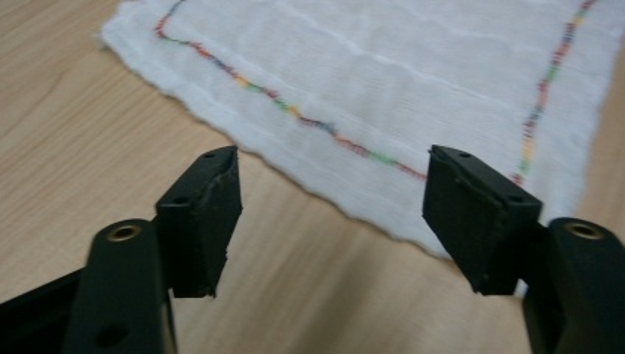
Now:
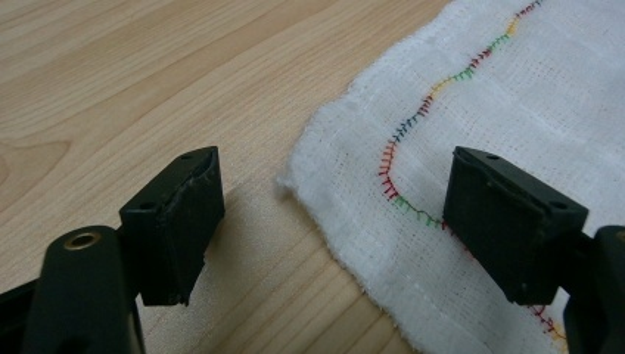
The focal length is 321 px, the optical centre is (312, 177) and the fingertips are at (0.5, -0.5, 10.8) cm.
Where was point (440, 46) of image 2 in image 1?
out of view
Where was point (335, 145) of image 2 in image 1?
[130, 20]
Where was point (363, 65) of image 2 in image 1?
out of view
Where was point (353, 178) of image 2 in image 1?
[140, 33]
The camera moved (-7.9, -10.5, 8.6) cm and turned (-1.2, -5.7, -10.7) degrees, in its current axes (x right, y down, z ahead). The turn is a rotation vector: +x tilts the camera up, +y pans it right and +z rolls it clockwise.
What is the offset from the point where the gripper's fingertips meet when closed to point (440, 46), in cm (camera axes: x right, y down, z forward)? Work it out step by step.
In image 1: out of view, so can't triangulate
Estimated depth ≈ 13.6 cm
Right of the camera = (x - centre x) * depth / focal length = (440 - 312) * 13.6 / 321 = 5.4 cm
Down from the camera = (y - centre y) * depth / focal length = (46 - 177) * 13.6 / 321 = -5.6 cm
Offset = (right, down, depth) - fingertips = (5.4, -5.6, 13.6) - (0.5, -0.5, 10.8) = (4.9, -5.1, 2.8) cm
If I closed now, would that point be between the fingertips? no
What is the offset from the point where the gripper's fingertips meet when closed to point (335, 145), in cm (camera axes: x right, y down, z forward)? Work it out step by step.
In image 1: (130, 20)
Lens distortion: small
With the camera's turn undone = (130, 20) rotated by (1.2, 5.7, 10.7) degrees = (199, -8)
Parallax in y = -8 - 145 = -153 px
Pixels from centre = -8 - 177 = -185 px
Depth = (focal length * move down - pixels from centre * move ahead) / parallax = (321 * (-10.5) - (-185) * 8.6) / (-153) = (-3370.5 - (-1591)) / (-153) = -1779.5 / (-153) = 11.6 cm
Right of the camera = (x - centre x) * depth / focal length = (335 - 312) * 11.6 / 321 = 0.8 cm
Down from the camera = (y - centre y) * depth / focal length = (145 - 177) * 11.6 / 321 = -1.2 cm
Offset = (right, down, depth) - fingertips = (0.8, -1.2, 11.6) - (0.5, -0.5, 10.8) = (0.3, -0.7, 0.8) cm
If I closed now, would that point be between the fingertips? maybe
